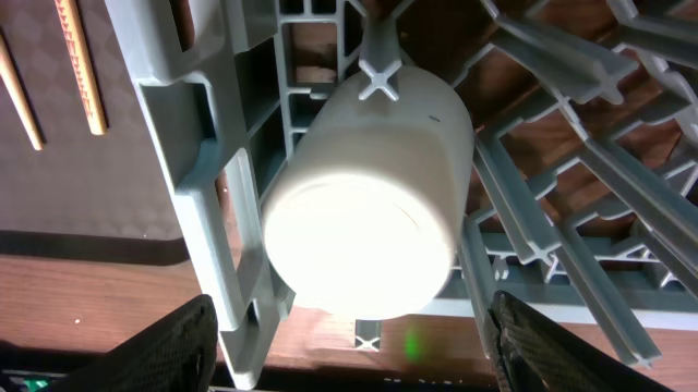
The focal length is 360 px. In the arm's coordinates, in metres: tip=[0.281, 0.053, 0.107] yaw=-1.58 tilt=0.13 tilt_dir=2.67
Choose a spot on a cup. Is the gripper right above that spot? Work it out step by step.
Cup: at (365, 196)
Going straight down, the gripper lands at: (349, 274)
Gap right in the picture: about 0.005 m
Gap up in the picture: about 0.029 m
Picture right, in the arm's axes = (cos(yaw), sin(yaw)) = (cos(-1.58), sin(-1.58)) = (-0.009, -1.000)
Picture up, in the arm's axes = (-sin(yaw), cos(yaw)) = (1.000, -0.009)
Move = gap right * picture right + gap up * picture up = 0.005 * (-0.009, -1.000) + 0.029 * (1.000, -0.009) = (0.029, -0.005) m
Goal = tip + move = (0.281, 0.053) + (0.029, -0.005) = (0.310, 0.048) m
Distance to move = sqrt(0.029^2 + (-0.005)^2) = 0.029 m
Lined up (within 0.02 m)? 0.029 >= 0.02, so no
